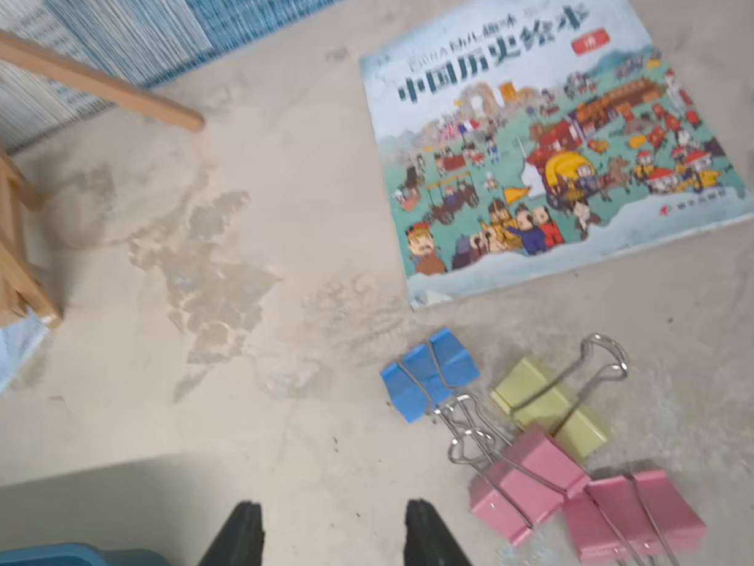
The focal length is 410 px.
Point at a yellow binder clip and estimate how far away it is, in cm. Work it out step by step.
Pixel: (533, 397)
Opposite edges: (540, 425), (617, 343)
Size in the image = sqrt((617 - 540)**2 + (425 - 343)**2) = 112 px
Actual size ~ 6.4 cm
Distance from the camera = focal length * actual size / size in the image = 410 * 6.4 / 112 = 23.4 cm
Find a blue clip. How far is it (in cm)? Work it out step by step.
Pixel: (456, 364)
Opposite edges: (391, 400), (467, 350)
Size in the image = sqrt((467 - 391)**2 + (400 - 350)**2) = 91 px
Actual size ~ 5.1 cm
Distance from the camera = focal length * actual size / size in the image = 410 * 5.1 / 91 = 23.0 cm
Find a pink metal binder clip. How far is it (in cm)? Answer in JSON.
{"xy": [631, 520], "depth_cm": 18.8}
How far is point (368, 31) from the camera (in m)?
0.390
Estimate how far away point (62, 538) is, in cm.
30.8
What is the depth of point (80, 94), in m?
0.502
